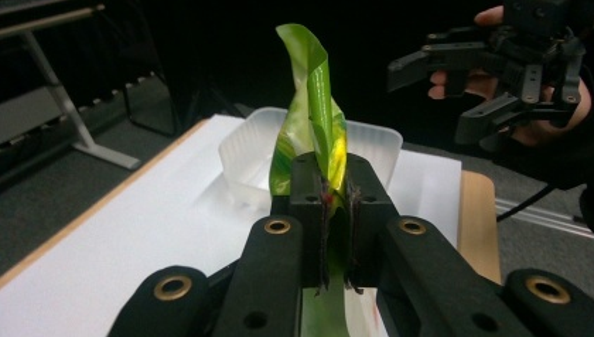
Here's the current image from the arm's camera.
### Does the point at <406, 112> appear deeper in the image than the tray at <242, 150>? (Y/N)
Y

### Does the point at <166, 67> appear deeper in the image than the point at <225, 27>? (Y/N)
Y

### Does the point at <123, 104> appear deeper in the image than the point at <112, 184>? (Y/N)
Y

